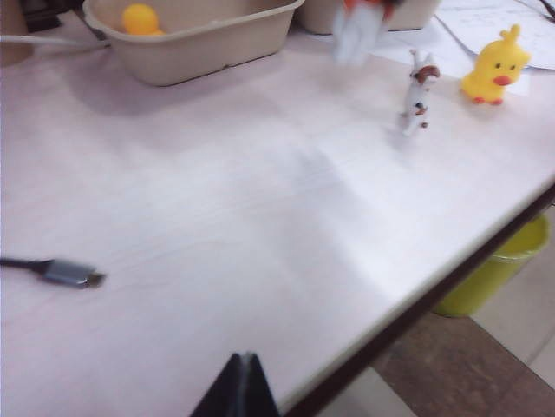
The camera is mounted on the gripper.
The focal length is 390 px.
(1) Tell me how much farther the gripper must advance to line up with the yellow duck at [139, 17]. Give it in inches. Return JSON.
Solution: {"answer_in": 11.7}
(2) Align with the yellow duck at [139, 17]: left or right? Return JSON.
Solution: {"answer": "left"}
